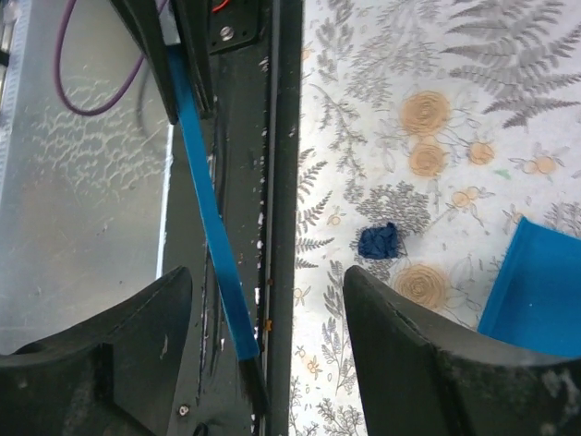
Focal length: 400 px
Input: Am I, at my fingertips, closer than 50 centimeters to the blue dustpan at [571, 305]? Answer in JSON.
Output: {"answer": true}
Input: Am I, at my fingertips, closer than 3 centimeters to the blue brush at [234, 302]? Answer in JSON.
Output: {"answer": true}
